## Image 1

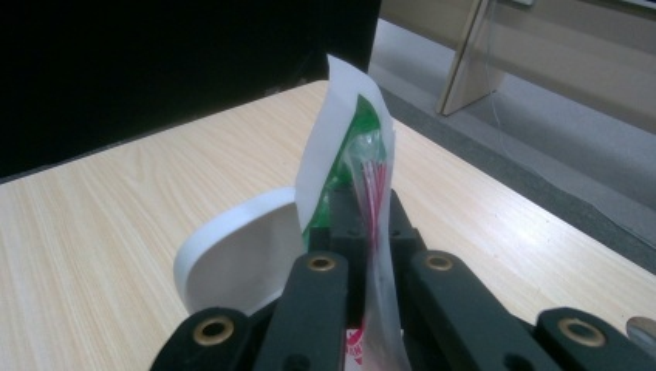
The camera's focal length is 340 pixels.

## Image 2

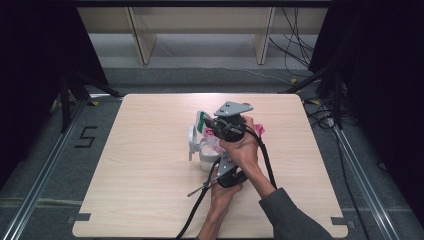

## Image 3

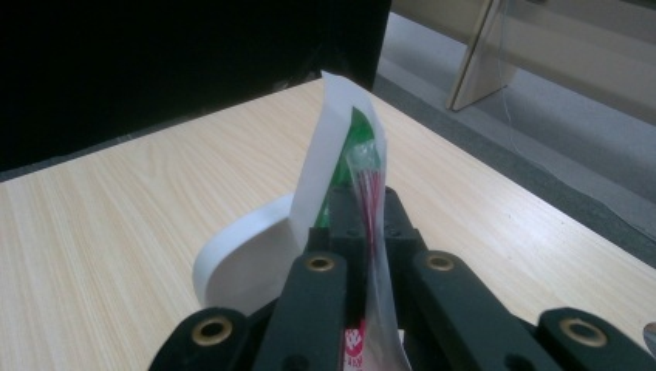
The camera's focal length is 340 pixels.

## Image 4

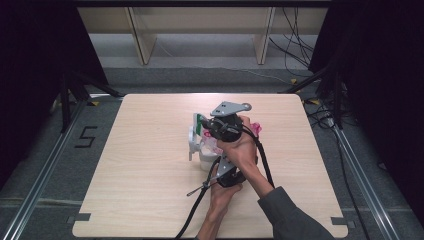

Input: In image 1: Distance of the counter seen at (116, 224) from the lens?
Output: 0.342 metres
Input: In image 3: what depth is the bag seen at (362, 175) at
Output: 0.095 metres
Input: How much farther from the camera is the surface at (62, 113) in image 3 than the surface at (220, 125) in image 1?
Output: 0.232 metres
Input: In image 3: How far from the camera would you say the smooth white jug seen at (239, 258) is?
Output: 0.132 metres
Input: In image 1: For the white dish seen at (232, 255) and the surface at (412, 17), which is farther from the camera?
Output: The surface at (412, 17)
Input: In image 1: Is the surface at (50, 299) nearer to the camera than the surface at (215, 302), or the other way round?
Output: The surface at (215, 302)
